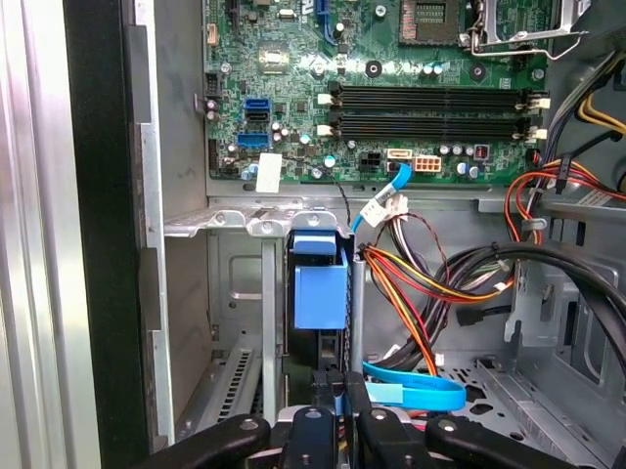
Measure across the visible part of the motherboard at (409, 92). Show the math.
True size ~ 23.8 cm
Opposite edges: (204, 92), (543, 92)
Apparent size = 543 - 204 = 339 px
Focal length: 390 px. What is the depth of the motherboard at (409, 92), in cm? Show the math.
Depth = focal length * true size / apparent size = 390 * 23.8 / 339 = 27.4 cm
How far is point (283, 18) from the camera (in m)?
0.269
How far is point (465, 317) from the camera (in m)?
0.320
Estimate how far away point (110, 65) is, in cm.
12.6
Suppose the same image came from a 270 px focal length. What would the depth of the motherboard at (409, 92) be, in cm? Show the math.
Depth = focal length * true size / apparent size = 270 * 23.8 / 339 = 19.0 cm
